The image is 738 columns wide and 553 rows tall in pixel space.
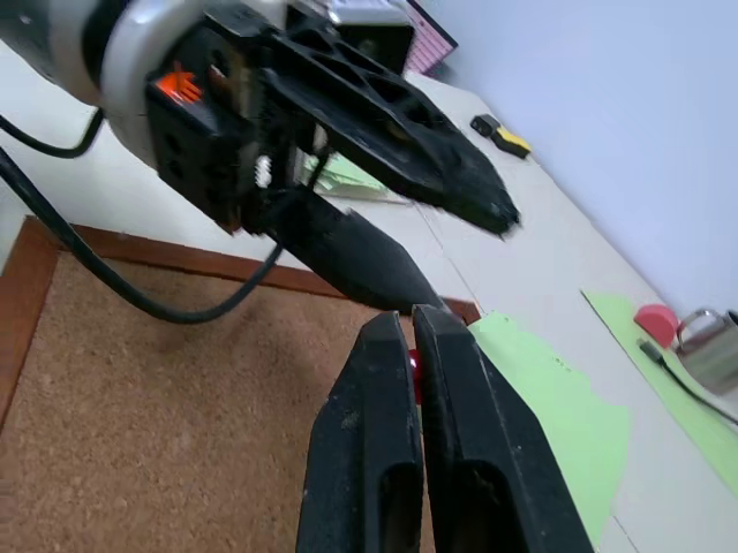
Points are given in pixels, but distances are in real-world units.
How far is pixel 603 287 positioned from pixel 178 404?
20.56 inches

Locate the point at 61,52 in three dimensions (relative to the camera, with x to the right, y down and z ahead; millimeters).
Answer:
(-93, -69, 139)

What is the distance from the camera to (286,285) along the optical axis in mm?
276

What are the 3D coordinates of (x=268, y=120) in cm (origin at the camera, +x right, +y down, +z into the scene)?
(-2.8, -4.5, 13.1)

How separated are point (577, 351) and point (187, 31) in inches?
16.15

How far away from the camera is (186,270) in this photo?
0.804ft

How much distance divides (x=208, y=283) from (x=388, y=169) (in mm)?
174

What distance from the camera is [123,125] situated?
0.455ft

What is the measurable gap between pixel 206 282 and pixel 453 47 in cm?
85.0

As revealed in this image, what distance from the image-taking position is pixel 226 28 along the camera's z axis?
4.49 inches

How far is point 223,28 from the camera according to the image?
0.115 m

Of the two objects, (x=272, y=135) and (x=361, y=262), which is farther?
(x=361, y=262)

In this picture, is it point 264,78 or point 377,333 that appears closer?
point 377,333

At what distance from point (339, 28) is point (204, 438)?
0.542 feet

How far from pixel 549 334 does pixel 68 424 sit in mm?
376

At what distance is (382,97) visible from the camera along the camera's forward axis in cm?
11.4

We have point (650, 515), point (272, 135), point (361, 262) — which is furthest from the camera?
point (650, 515)

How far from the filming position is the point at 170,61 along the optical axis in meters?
0.127

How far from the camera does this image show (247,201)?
0.497 feet

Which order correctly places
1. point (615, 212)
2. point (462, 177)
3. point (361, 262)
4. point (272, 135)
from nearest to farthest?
1. point (462, 177)
2. point (272, 135)
3. point (361, 262)
4. point (615, 212)

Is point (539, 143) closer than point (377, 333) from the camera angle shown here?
No

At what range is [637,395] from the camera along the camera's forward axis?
42.1 cm

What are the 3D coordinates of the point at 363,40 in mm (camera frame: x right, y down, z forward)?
(0, -81, 156)
